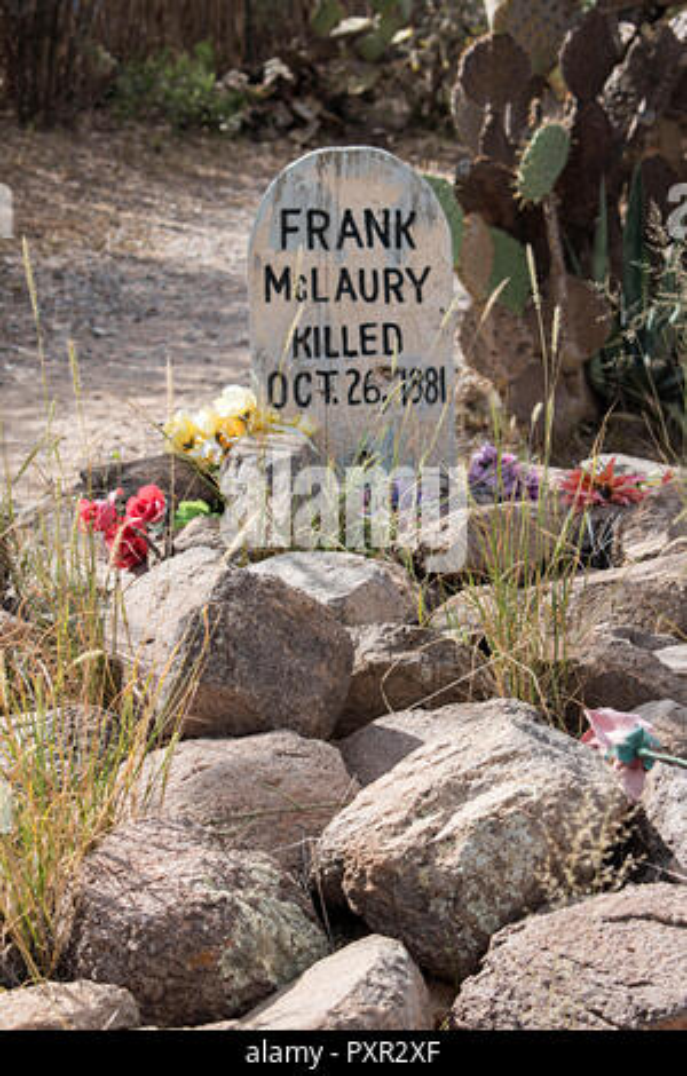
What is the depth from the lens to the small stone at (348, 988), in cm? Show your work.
Edges: (242, 1019), (433, 1019)
Actual size across the line of sight ≈ 21.0 cm
Size in the image = 433 − 242 = 191 px
Focal length ≈ 1420 px
Distance from the camera = focal length × actual size ÷ size in the image = 1420 × 21.0 ÷ 191 = 156.1 cm
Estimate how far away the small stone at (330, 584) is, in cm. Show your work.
Edges: (251, 569), (403, 569)
Actual size across the line of sight ≈ 29.7 cm
Size in the image = 403 − 251 = 152 px
Distance from the camera = focal length × actual size ÷ size in the image = 1420 × 29.7 ÷ 152 = 277.5 cm
